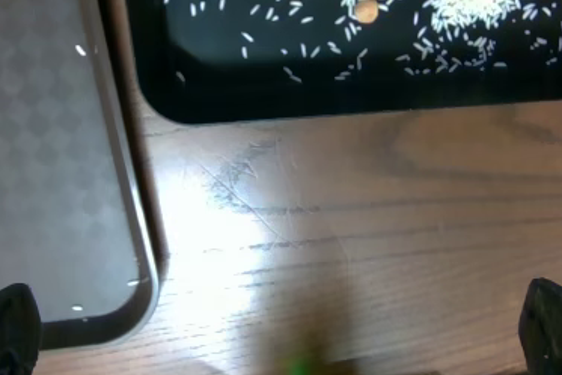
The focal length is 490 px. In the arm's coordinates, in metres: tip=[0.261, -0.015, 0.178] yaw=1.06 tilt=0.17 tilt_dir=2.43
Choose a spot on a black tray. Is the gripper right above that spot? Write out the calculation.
Black tray: at (229, 88)
Spot straight below the gripper: (259, 119)
Offset right in the picture ≈ -0.016 m
Offset up in the picture ≈ 0.018 m
Picture right, in the arm's axes = (cos(yaw), sin(yaw)) = (cos(1.06), sin(1.06)) = (0.489, 0.872)
Picture up, in the arm's axes = (-sin(yaw), cos(yaw)) = (-0.872, 0.489)
Move = offset right × picture right + offset up × picture up = -0.016 × (0.489, 0.872) + 0.018 × (-0.872, 0.489) = (-0.024, -0.005) m
Goal = tip + move = (0.261, -0.015) + (-0.024, -0.005) = (0.237, -0.020) m
Length of the move = √((-0.024)² + (-0.005)²) = 0.025 m
Lined up (within 0.02 m)? 0.025 ≥ 0.02, so no
